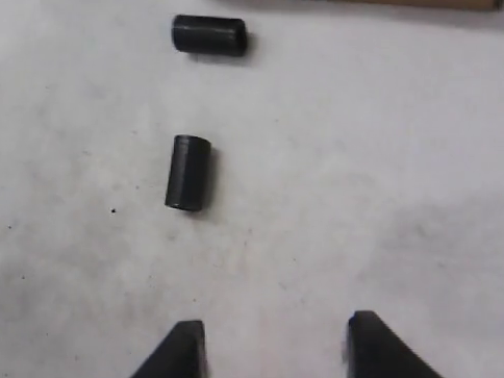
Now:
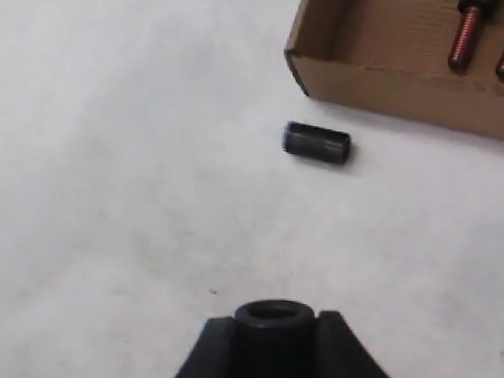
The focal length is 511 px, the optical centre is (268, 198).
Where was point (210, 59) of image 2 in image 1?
out of view
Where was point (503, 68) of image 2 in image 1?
out of view
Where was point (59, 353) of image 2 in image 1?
out of view
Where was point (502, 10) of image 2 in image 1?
out of view
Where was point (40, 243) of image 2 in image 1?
out of view
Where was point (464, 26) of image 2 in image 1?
out of view
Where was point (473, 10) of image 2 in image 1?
out of view
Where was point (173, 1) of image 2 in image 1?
out of view
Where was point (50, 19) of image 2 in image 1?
out of view
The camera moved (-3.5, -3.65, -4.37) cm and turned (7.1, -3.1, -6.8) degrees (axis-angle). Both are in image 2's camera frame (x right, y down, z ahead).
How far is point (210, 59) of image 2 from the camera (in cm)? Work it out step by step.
Match in image 1: out of view, so can't triangulate
Estimated depth: about 32.2 cm
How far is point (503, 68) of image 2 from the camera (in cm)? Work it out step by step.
Match in image 1: out of view, so can't triangulate
Estimated depth: about 26.5 cm
